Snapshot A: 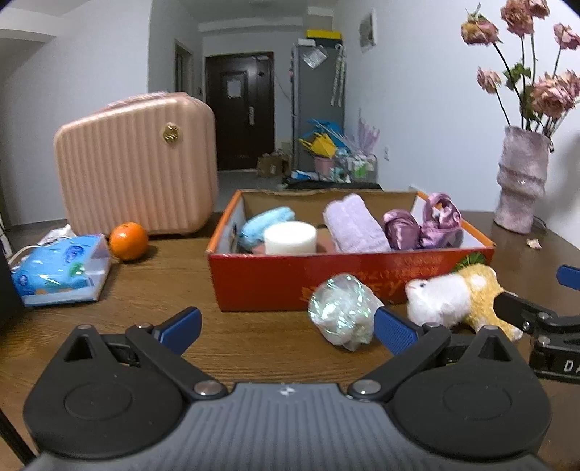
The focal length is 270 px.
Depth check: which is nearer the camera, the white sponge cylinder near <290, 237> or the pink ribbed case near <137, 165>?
The white sponge cylinder
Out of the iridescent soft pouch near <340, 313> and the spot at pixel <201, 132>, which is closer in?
The iridescent soft pouch near <340, 313>
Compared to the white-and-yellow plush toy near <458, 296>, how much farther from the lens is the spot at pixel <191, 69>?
~299.9 centimeters
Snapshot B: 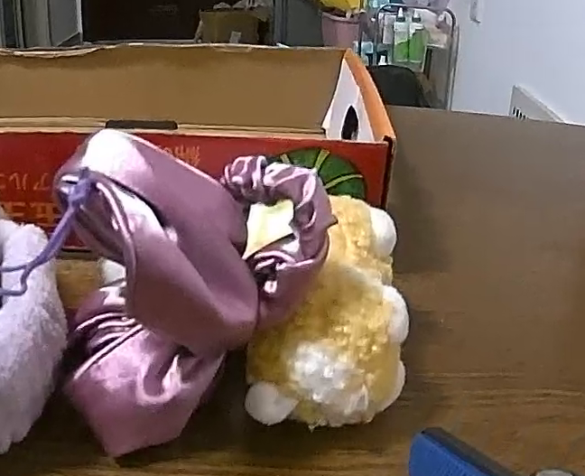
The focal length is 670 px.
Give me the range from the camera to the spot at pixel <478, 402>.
~25.6 centimeters
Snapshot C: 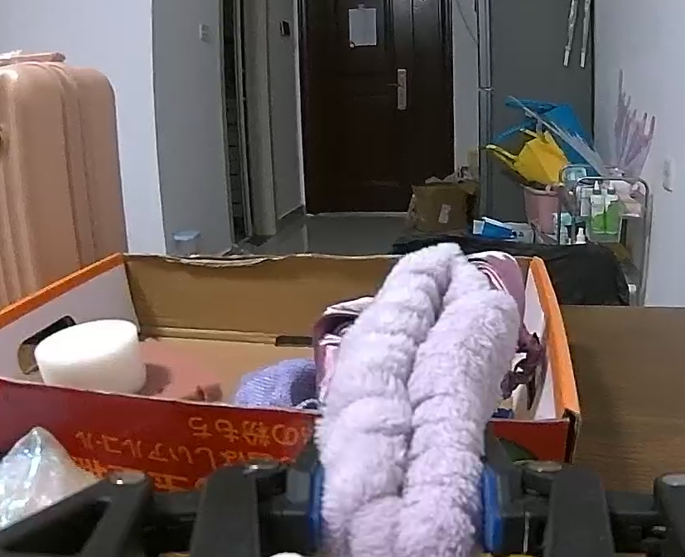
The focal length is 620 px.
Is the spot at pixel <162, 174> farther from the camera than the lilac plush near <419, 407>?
Yep
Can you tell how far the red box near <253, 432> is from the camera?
~23.0 centimeters
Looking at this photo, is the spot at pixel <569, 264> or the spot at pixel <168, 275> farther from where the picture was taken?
The spot at pixel <569, 264>
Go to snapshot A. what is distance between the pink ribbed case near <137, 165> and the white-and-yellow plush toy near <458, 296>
~46.9 centimeters
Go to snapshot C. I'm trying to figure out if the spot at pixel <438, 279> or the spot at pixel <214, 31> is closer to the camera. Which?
The spot at pixel <438, 279>
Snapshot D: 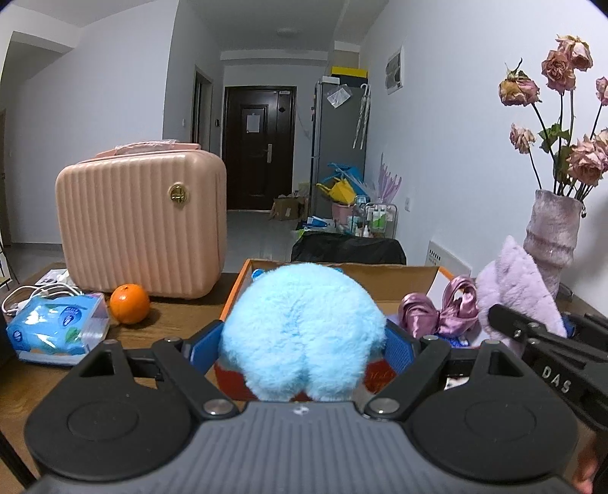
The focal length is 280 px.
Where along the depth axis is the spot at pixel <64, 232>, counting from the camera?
~36.5 centimeters
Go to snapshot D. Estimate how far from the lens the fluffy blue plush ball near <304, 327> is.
~12.0 centimeters
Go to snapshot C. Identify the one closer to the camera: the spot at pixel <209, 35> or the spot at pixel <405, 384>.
The spot at pixel <405, 384>
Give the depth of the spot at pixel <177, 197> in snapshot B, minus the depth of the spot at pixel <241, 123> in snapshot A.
-411.3 centimeters
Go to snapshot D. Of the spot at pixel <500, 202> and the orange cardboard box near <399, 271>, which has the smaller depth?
The orange cardboard box near <399, 271>
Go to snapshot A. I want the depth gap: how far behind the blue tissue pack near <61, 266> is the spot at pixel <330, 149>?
~220.2 centimeters
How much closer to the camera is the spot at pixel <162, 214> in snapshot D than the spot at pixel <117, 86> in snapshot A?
158.7 centimeters
